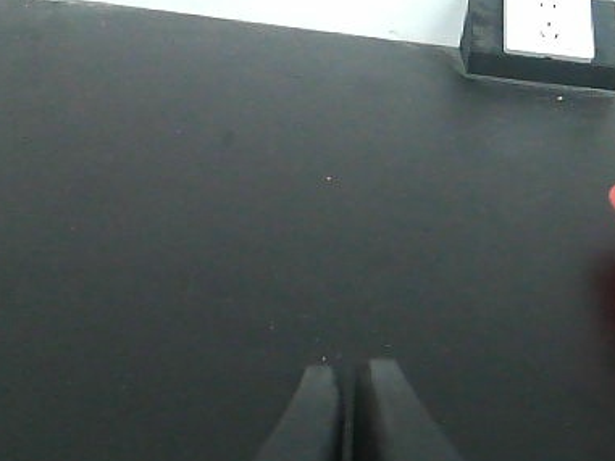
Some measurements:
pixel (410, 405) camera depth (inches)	4
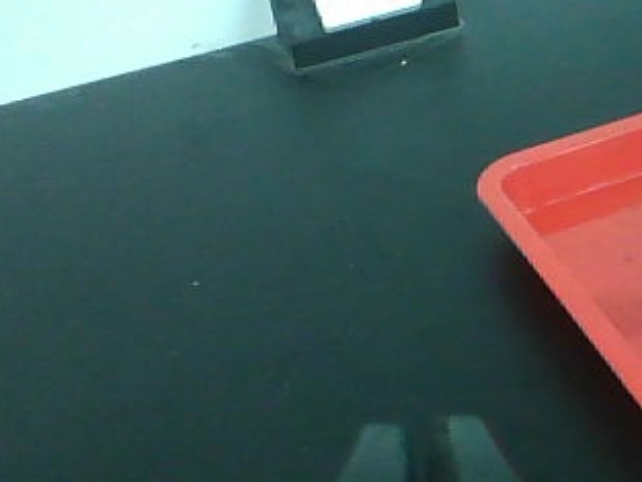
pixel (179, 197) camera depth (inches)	28
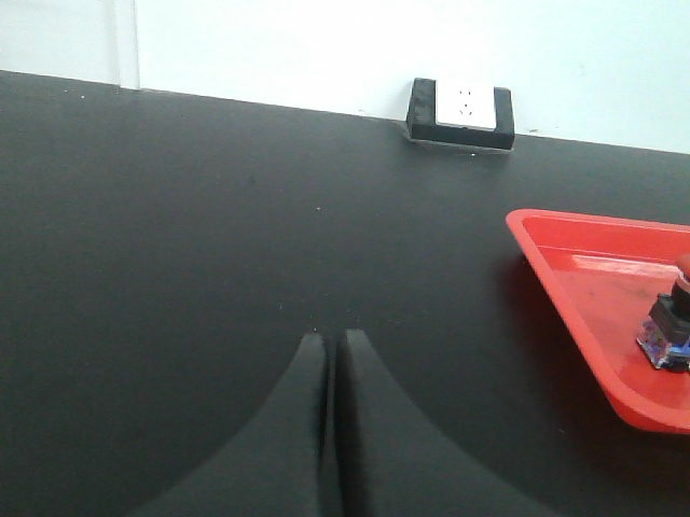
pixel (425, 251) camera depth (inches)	19
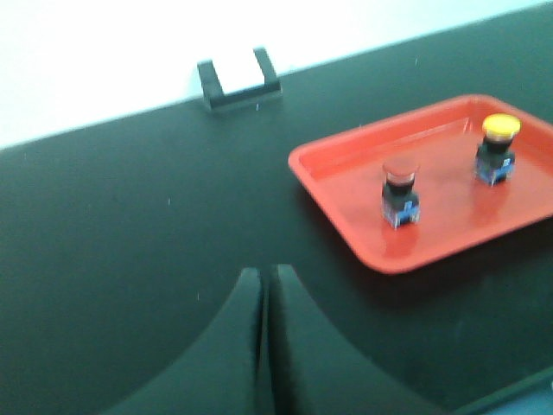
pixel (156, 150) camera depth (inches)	29
